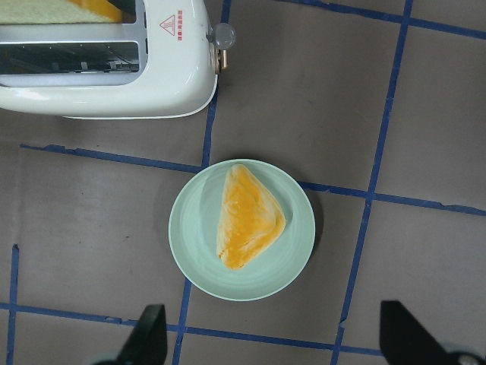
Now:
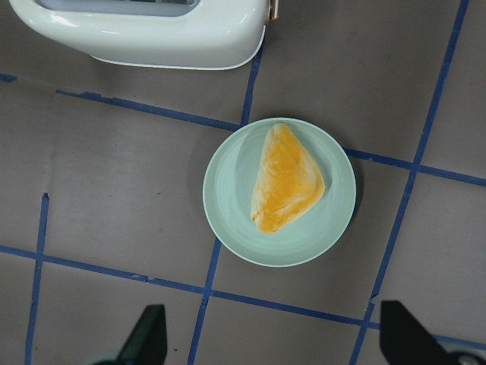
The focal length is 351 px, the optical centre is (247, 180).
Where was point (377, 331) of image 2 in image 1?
[350, 353]
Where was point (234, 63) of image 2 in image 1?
[190, 110]
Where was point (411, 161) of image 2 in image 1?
[366, 190]
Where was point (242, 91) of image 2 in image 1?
[201, 135]
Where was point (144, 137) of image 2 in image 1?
[109, 184]
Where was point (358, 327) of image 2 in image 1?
[331, 351]
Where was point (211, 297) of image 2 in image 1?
[185, 334]
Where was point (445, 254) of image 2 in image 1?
[406, 275]
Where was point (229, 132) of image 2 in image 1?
[191, 174]
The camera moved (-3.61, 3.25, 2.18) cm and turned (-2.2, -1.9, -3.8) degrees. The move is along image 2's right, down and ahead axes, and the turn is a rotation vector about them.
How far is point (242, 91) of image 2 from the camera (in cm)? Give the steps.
Same point in image 1: (201, 135)
Lens distortion: small
Corrected for the turn = (201, 135) rotated by (2.2, 1.9, 3.8) degrees = (216, 119)
Parallax in y = 119 - 91 = 28 px
Pixels from centre = 119 - 180 = -61 px
Depth = (focal length * move down - pixels from centre * move ahead) / parallax = (351 * 3.25 - (-61) * 2.18) / 28 = (1140.75 - (-132.98)) / 28 = 1273.73 / 28 = 45.5 cm
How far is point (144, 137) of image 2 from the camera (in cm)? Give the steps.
Same point in image 1: (109, 184)
Lens distortion: small
Corrected for the turn = (109, 184) rotated by (2.2, 1.9, 3.8) degrees = (123, 162)
Parallax in y = 162 - 137 = 25 px
Pixels from centre = 162 - 180 = -18 px
Depth = (focal length * move down - pixels from centre * move ahead) / parallax = (351 * 3.25 - (-18) * 2.18) / 25 = (1140.75 - (-39.24)) / 25 = 1179.99 / 25 = 47.2 cm
